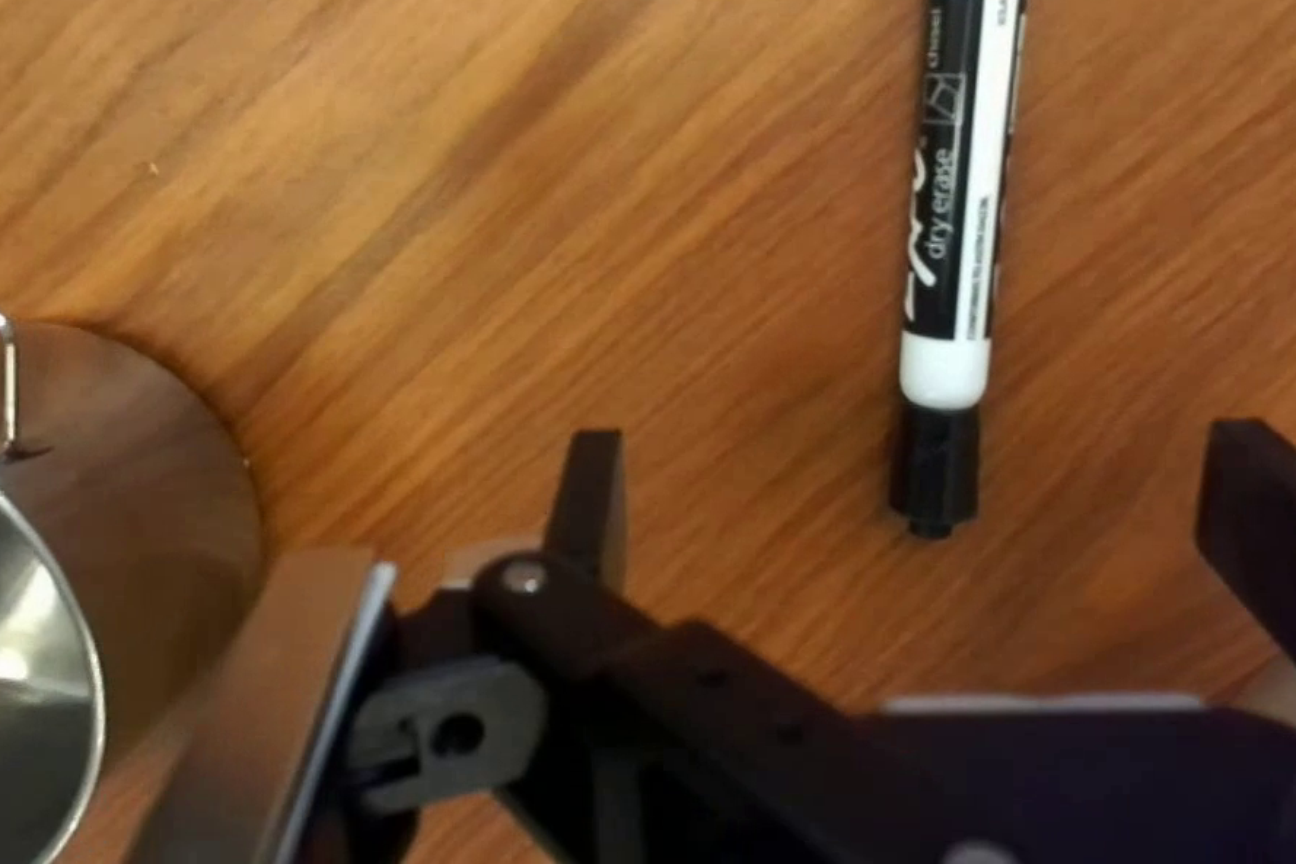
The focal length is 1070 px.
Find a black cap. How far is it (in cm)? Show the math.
Location: (938, 439)
Endpoints: (930, 538), (939, 409)
Size in pixels = √((939 - 930)² + (538 - 409)²) = 129 px
Actual size ≈ 2.8 cm
Depth = focal length × actual size / size in pixels = 1070 × 2.8 / 129 = 23.2 cm
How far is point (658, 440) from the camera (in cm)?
23.0
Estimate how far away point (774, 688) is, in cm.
9.0
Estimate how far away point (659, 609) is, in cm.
23.7
